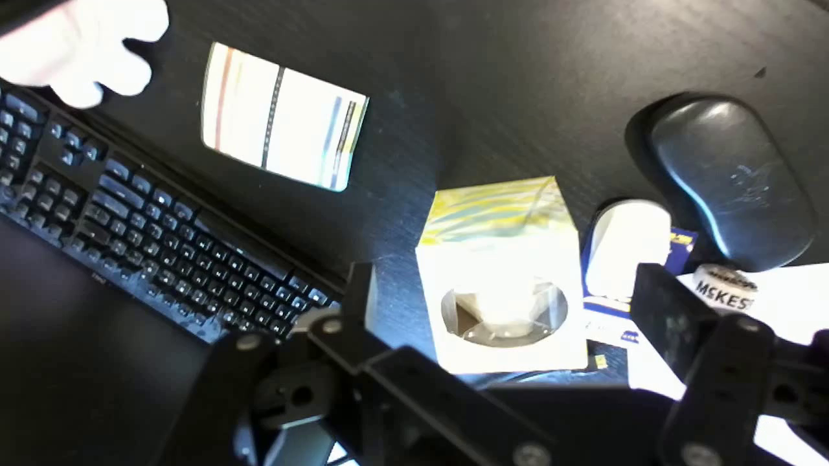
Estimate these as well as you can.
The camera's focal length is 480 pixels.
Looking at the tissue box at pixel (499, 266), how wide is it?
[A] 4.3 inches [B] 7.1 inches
[A]
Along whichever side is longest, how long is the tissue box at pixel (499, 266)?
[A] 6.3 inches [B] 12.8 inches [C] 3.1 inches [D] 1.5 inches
[A]
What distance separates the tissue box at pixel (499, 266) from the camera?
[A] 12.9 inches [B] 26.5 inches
[A]
